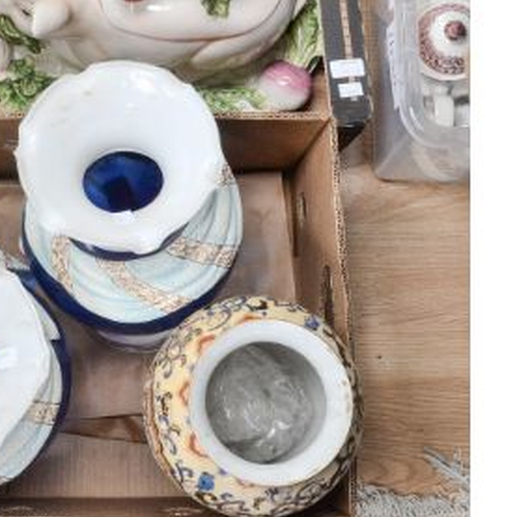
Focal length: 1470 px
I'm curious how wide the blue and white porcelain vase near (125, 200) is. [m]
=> 0.25
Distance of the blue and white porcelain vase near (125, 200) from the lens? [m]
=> 1.32
